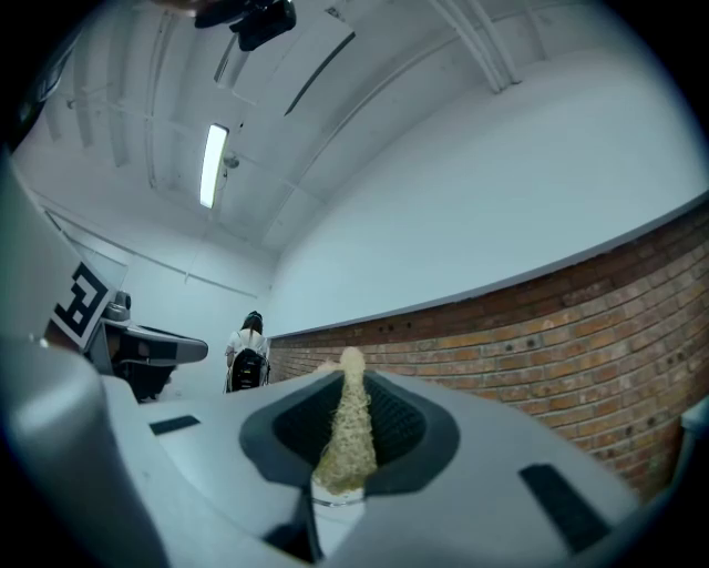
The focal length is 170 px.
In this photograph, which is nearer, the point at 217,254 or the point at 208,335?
the point at 208,335

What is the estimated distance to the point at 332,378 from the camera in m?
0.10

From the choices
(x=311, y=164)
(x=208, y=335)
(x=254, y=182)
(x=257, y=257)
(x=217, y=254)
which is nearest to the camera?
(x=311, y=164)

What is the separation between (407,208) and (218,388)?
3106 millimetres

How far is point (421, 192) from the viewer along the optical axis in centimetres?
87.6

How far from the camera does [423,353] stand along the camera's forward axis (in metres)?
0.74

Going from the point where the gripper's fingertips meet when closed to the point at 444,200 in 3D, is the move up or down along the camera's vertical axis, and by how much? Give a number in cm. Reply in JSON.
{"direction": "up", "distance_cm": 49.6}

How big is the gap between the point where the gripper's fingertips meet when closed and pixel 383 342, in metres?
0.89

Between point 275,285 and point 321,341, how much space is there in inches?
67.47

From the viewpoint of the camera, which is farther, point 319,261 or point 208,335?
point 208,335

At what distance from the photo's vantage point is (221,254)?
2.40 metres

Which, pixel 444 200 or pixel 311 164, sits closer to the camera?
pixel 444 200

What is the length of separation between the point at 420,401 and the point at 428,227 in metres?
0.85

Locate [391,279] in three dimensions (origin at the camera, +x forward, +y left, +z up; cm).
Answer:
(85.3, -18.2, 4.3)

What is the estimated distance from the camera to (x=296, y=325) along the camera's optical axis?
5.067ft

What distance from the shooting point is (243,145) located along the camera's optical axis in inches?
50.81

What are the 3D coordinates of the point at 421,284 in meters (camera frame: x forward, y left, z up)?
(0.715, -0.289, 0.013)

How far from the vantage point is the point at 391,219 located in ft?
3.27

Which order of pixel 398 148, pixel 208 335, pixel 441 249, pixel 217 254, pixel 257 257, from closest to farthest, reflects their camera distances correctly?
1. pixel 441 249
2. pixel 398 148
3. pixel 208 335
4. pixel 217 254
5. pixel 257 257

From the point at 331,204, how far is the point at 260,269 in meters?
1.87

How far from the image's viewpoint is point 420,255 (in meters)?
0.76

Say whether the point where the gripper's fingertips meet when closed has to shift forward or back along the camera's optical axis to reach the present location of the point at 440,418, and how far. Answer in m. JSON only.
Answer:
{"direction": "back", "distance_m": 0.054}

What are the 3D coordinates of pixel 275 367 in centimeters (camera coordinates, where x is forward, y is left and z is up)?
(203.2, 110.5, -109.5)

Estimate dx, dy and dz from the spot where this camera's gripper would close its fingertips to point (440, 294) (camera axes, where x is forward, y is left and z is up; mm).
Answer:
(527, -345, 24)

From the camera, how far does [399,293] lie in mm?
790

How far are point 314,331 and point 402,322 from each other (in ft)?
2.79

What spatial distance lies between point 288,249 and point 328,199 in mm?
1158
